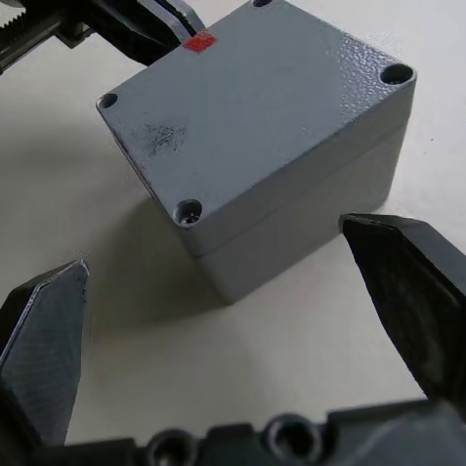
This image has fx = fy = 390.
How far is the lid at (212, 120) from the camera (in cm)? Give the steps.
Real span: about 8.1 cm
Edge pixels: (137, 170), (347, 34)
Span in the image = sqrt((347 - 137)^2 + (170 - 34)^2) = 250 px
Depth = focal length * real span / span in the image = 390 * 8.1 / 250 = 12.6 cm
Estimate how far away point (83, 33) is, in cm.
19.1
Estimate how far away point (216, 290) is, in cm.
14.5
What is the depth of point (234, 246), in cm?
12.9
